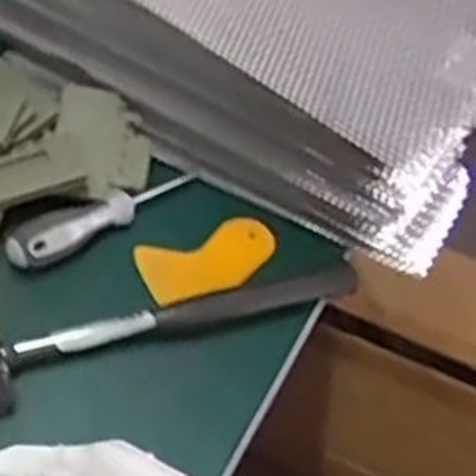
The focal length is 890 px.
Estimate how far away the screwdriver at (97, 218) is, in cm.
57.3
